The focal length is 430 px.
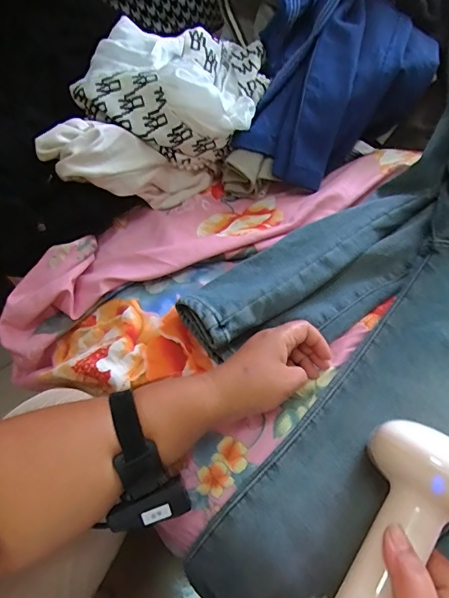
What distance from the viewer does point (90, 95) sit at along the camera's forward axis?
521mm

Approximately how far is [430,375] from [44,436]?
36.8 cm

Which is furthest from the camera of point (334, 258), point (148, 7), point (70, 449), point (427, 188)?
point (148, 7)

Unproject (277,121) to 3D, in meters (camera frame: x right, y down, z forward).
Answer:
(0.071, -0.237, 0.568)

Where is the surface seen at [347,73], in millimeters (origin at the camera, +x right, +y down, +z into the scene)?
(163, -300, 566)

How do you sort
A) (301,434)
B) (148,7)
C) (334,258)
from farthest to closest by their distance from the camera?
(148,7) → (334,258) → (301,434)

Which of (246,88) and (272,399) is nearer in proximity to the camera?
(272,399)

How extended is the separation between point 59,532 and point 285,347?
239 mm

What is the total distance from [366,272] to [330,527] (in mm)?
280

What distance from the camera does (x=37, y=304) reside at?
1.647 ft

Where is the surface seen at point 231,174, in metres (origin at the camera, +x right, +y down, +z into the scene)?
(0.010, -0.173, 0.590)

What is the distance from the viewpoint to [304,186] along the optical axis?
1.908 ft

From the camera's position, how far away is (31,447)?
1.078 feet

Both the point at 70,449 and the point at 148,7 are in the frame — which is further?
the point at 148,7

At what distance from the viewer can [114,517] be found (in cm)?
36.5

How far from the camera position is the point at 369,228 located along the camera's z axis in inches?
20.40

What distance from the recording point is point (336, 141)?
578mm

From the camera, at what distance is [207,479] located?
420mm

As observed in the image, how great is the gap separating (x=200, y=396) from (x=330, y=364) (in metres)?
0.16

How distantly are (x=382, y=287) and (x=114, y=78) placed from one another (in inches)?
16.24

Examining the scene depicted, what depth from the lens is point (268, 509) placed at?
39.2 centimetres

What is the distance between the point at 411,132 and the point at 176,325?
46.2 cm

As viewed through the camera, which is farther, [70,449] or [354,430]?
[354,430]
